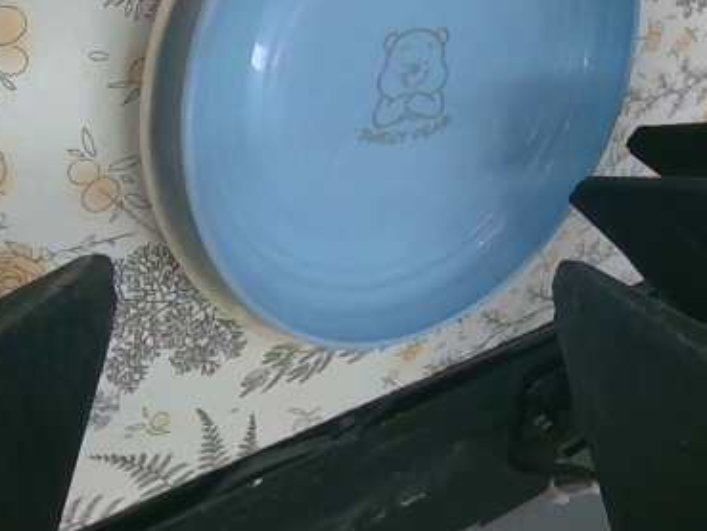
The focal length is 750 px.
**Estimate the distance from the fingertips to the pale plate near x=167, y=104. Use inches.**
The fingertips are 3.7 in from the pale plate near x=167, y=104.

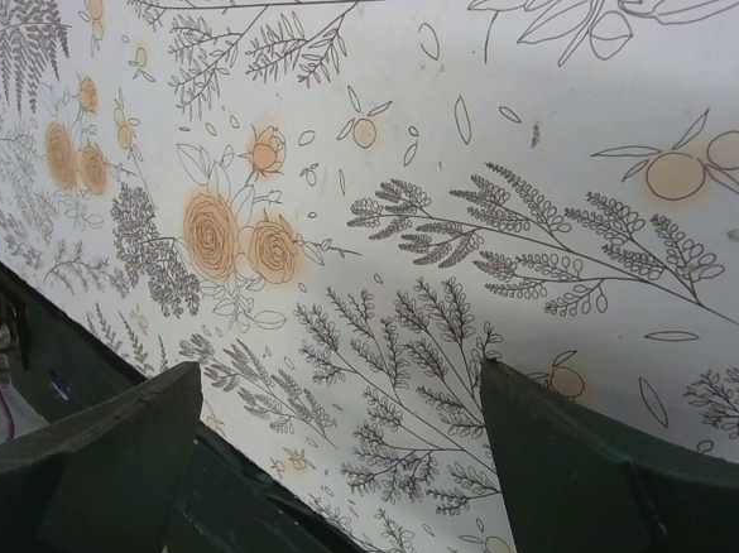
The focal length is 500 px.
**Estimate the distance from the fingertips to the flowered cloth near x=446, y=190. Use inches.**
The fingertips are 2.5 in from the flowered cloth near x=446, y=190.

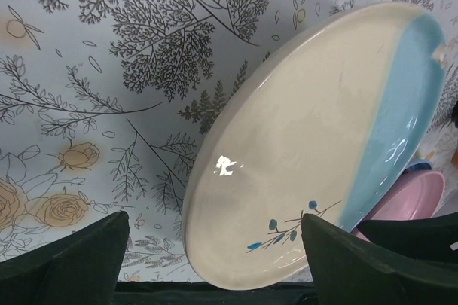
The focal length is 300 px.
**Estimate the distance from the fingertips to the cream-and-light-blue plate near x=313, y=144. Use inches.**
The fingertips are 2.9 in from the cream-and-light-blue plate near x=313, y=144.

